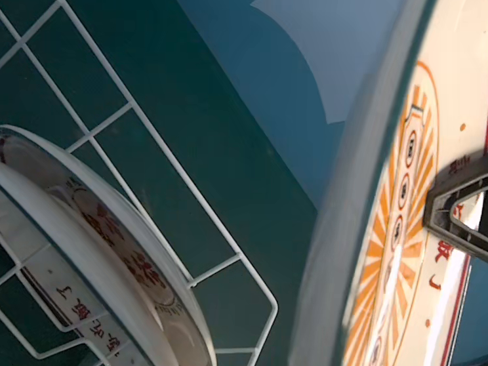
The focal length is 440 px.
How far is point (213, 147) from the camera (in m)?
0.570
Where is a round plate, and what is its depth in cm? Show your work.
Location: (31, 155)
Edges: (18, 127), (215, 357)
Apparent size = sqrt((215 - 18)^2 + (357 - 127)^2) = 303 px
Physical size ≈ 15.2 cm
Distance from the camera = focal length * physical size / apparent size = 440 * 15.2 / 303 = 22.1 cm
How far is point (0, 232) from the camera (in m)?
0.297
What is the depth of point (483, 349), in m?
0.839
